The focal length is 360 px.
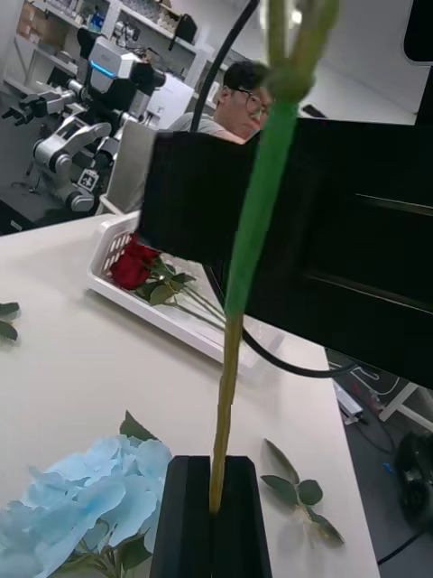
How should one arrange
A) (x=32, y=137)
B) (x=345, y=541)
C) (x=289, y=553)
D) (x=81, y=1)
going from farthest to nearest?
(x=81, y=1), (x=32, y=137), (x=345, y=541), (x=289, y=553)

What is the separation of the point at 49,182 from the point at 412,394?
10.006 feet

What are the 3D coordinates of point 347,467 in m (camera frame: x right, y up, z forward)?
(0.216, -0.290, 0.570)

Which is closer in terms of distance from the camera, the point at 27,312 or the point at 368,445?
the point at 27,312

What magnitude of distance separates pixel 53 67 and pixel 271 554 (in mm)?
6185

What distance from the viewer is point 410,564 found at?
157.1cm

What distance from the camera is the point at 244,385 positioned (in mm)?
622

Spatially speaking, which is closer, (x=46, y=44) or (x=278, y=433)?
(x=278, y=433)

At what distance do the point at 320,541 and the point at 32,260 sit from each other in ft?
1.960

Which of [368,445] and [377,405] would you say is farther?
[377,405]

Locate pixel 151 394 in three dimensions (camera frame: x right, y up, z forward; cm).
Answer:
(-8.7, -14.4, 48.6)

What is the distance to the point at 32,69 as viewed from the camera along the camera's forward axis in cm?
497.3

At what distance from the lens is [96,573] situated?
28.1 cm

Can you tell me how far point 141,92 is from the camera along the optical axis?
2.032 meters

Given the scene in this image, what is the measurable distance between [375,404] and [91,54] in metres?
3.029

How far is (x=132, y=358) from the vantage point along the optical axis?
1.734 ft

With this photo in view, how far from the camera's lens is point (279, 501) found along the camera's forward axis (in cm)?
43.8

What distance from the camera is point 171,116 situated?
9.726ft

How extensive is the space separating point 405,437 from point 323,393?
6.594ft

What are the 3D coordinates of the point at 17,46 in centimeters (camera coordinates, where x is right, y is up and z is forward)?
(-271.2, 334.8, 482.1)

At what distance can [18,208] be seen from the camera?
2058 mm

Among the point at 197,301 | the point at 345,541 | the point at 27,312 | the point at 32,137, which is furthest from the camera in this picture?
the point at 32,137

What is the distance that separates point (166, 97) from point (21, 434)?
305.4cm
